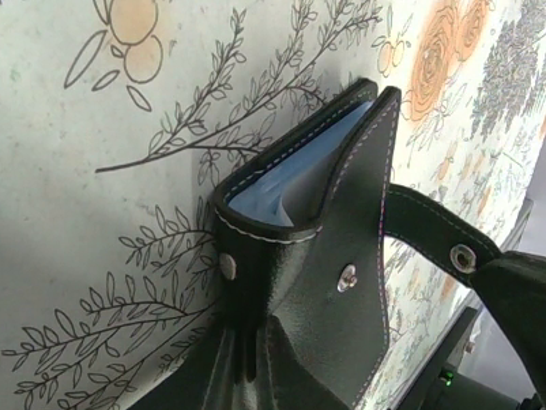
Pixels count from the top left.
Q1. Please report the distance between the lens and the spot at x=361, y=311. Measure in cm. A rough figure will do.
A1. 19 cm

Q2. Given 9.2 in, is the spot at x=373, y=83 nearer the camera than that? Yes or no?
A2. yes

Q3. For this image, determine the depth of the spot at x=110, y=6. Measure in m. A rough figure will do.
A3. 0.09 m

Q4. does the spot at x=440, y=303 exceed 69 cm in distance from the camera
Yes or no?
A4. no

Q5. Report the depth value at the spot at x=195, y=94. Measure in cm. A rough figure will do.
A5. 11 cm

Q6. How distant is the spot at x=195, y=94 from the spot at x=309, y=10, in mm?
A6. 41 mm

